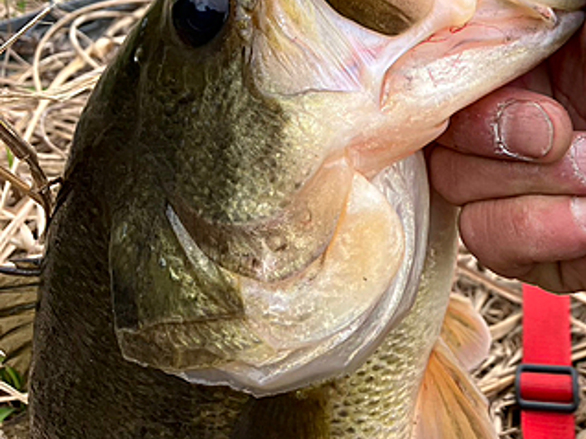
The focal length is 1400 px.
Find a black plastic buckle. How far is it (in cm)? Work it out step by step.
Location: (546, 403)
Edges: (516, 386), (579, 395)
Size in pixels = √((579 − 516)² + (395 − 386)²) = 64 px
True size ≈ 3.2 cm
Depth = focal length × true size ÷ size in pixels = 1400 × 3.2 ÷ 64 = 70.0 cm
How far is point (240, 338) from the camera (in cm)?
47.9
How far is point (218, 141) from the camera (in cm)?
47.6
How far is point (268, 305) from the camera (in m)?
0.48
